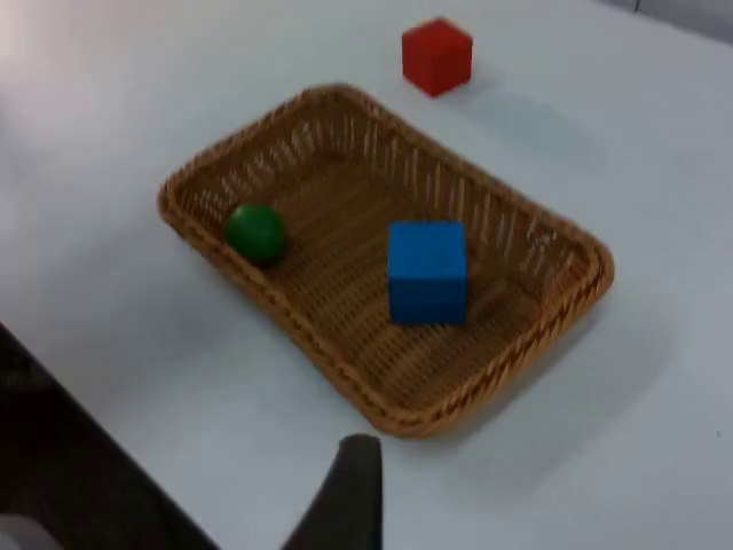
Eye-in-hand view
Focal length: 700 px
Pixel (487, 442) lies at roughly 0.430 metres from the camera.
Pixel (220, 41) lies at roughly 0.752 metres from the camera.
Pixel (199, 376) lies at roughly 0.473 metres from the camera.
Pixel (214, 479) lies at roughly 0.424 metres from the camera.
